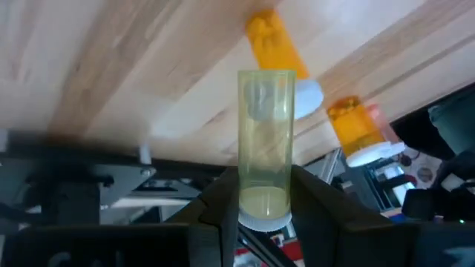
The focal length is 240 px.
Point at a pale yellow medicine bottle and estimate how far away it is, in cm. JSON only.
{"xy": [265, 141], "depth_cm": 9.2}
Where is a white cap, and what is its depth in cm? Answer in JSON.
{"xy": [264, 211], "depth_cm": 9.7}
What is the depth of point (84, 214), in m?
0.194
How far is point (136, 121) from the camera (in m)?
0.190
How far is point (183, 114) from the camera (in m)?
0.201
